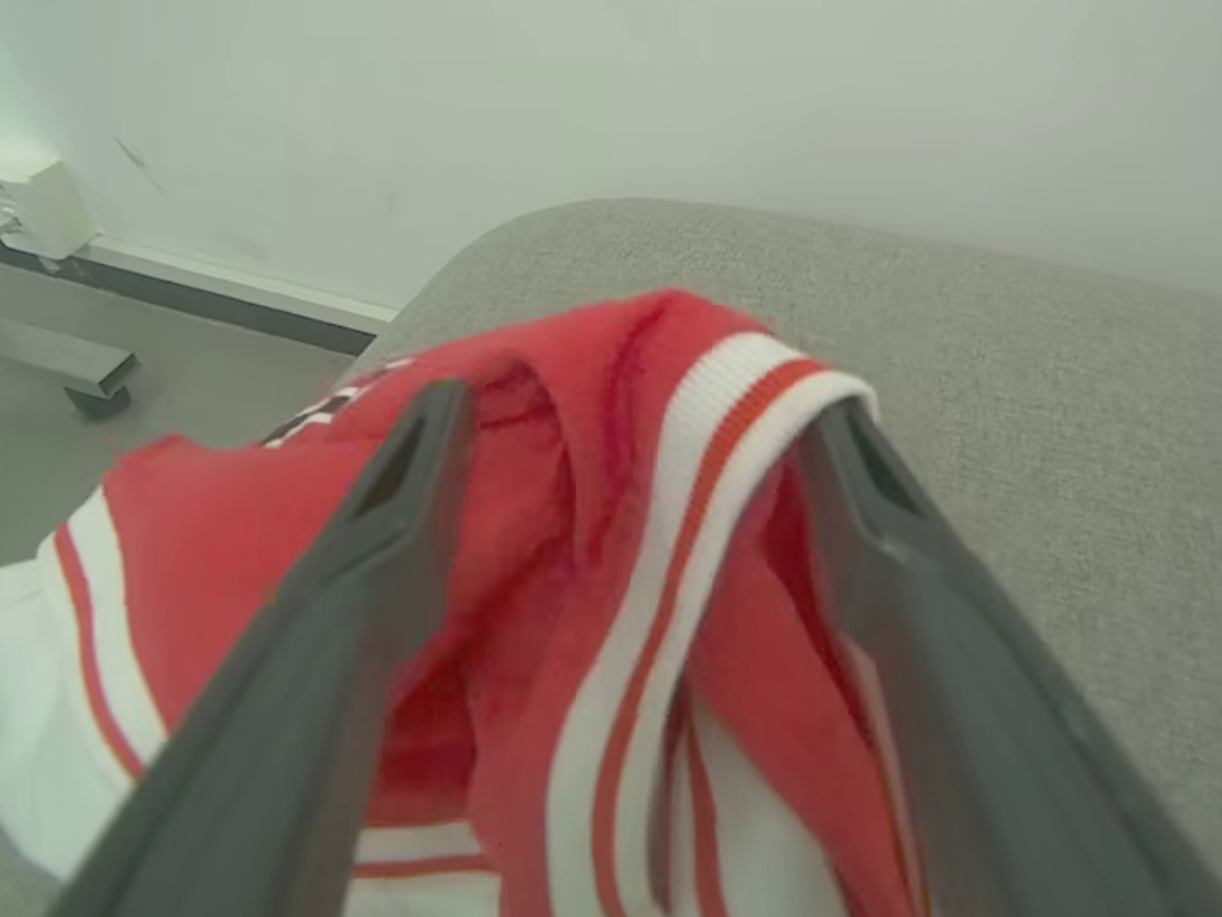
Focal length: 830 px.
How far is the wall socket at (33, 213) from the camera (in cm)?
70.8
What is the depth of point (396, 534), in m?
0.08
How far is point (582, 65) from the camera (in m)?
0.49
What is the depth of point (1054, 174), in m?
0.44
